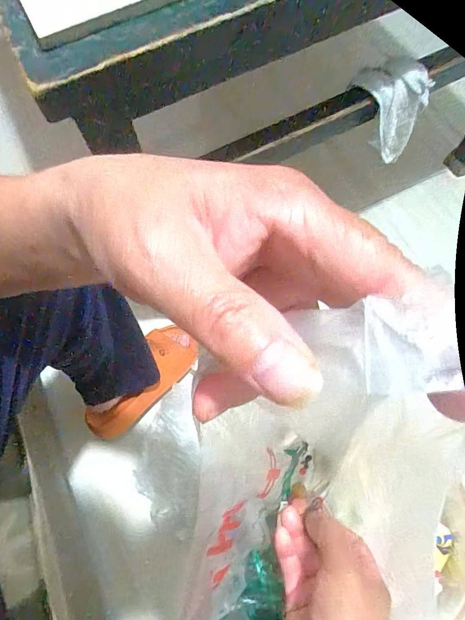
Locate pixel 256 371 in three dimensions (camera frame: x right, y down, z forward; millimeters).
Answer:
(6, 16, 95)

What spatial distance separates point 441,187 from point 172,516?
89.0 centimetres

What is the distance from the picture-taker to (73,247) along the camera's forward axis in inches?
5.86

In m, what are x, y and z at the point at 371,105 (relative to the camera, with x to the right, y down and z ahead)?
(0.179, -0.263, 0.489)

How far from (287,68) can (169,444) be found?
59.8 cm

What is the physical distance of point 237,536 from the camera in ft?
1.000

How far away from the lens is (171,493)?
61.7 centimetres

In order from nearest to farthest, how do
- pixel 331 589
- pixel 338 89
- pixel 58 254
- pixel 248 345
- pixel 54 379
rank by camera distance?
pixel 248 345, pixel 58 254, pixel 331 589, pixel 338 89, pixel 54 379

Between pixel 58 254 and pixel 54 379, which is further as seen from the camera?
pixel 54 379

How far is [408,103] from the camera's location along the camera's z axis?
501 millimetres

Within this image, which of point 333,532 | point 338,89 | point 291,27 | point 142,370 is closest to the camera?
point 333,532

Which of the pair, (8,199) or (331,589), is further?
(331,589)

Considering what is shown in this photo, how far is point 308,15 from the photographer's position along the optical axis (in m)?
0.352

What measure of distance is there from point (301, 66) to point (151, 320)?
21.21 inches

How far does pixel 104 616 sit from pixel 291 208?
2.504 ft

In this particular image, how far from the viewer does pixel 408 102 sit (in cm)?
50.0

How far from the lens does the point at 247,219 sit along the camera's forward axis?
0.355ft

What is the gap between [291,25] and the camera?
354mm

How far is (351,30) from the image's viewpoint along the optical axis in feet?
1.314

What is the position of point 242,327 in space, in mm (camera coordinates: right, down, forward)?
(2, 4, 96)

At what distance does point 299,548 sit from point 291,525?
20 millimetres

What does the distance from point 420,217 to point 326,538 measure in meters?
0.876

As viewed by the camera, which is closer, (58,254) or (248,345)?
(248,345)
